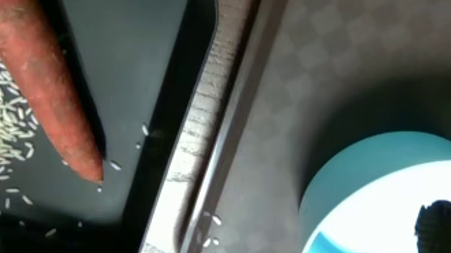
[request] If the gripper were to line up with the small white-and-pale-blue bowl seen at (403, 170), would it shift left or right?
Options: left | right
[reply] right
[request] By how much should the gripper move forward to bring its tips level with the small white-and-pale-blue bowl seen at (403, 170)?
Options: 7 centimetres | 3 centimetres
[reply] 7 centimetres
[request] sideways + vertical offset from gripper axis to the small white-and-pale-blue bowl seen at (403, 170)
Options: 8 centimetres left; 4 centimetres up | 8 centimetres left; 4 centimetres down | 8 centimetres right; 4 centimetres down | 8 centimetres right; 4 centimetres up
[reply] 8 centimetres right; 4 centimetres down
